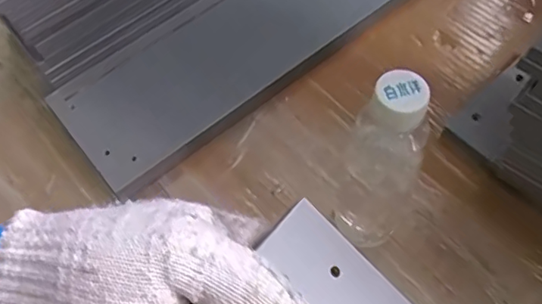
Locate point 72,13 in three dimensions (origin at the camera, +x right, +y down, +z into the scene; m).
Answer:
(-0.173, -0.121, 0.474)

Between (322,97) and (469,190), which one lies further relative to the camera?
(322,97)

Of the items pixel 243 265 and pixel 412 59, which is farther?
pixel 412 59

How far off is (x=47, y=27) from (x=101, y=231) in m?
0.331

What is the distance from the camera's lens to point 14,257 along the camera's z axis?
19.7cm

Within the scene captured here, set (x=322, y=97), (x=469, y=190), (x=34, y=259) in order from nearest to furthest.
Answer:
1. (x=34, y=259)
2. (x=469, y=190)
3. (x=322, y=97)

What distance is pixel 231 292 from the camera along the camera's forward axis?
0.196 metres

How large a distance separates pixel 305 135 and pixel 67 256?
0.354 metres

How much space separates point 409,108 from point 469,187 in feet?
0.704

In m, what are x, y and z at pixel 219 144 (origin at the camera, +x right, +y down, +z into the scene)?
(-0.049, -0.007, 0.511)

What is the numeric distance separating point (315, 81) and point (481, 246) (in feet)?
0.714

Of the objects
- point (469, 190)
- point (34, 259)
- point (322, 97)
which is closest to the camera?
point (34, 259)

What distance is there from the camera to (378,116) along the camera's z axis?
0.323 metres

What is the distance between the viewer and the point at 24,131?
0.557 metres

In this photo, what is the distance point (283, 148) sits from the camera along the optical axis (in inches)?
20.38

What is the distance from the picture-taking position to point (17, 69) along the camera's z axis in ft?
1.851

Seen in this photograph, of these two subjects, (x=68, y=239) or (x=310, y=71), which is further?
(x=310, y=71)

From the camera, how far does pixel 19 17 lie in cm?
44.1

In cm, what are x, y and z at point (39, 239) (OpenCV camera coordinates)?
(-8.4, 3.2, 19.9)

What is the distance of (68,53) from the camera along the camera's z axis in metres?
0.507

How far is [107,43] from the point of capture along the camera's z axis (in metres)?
0.528

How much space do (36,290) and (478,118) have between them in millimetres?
426

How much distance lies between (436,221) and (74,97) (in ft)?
1.149
